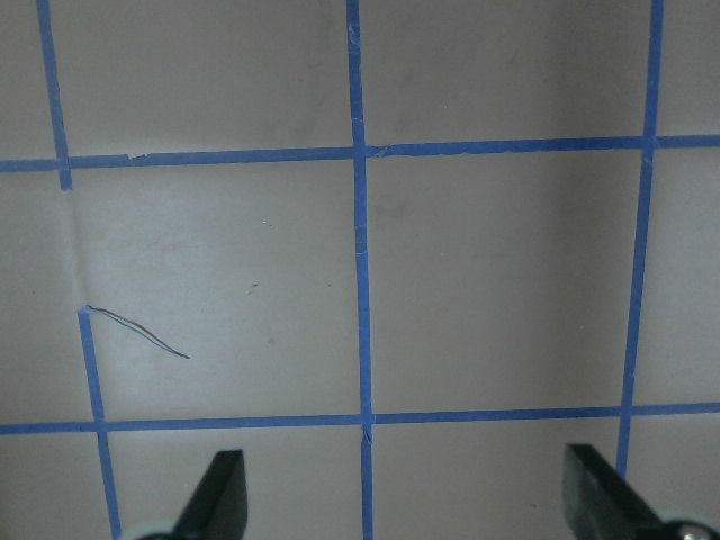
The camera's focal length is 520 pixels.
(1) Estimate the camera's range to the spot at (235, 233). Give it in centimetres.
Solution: Approximately 44.4cm
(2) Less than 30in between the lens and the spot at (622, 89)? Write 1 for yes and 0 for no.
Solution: 1
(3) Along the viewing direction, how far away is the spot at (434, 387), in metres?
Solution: Approximately 0.475m
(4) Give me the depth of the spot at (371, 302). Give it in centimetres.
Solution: Approximately 45.8cm
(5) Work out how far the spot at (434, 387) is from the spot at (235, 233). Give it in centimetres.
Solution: Approximately 22.5cm
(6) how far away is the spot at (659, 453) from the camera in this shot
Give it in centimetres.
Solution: Approximately 49.0cm
